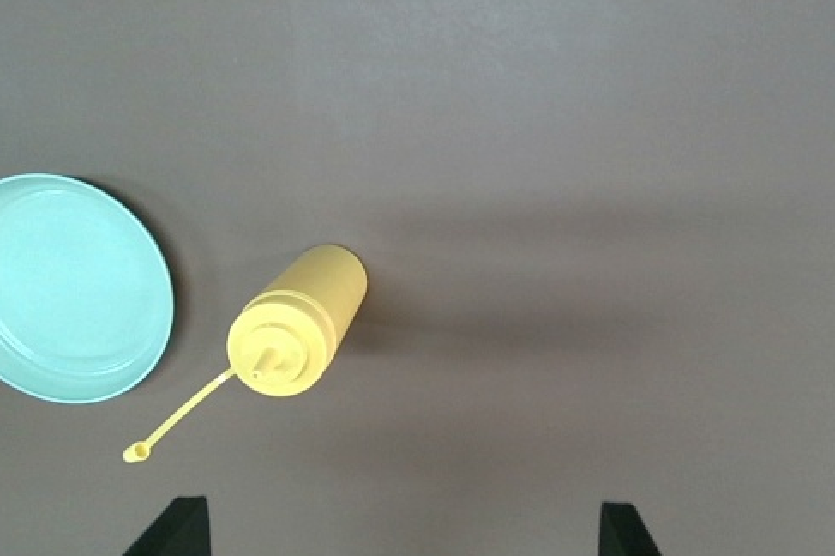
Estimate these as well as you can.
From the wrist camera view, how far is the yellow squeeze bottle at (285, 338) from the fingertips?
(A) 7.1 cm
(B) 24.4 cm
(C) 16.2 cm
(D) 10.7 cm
B
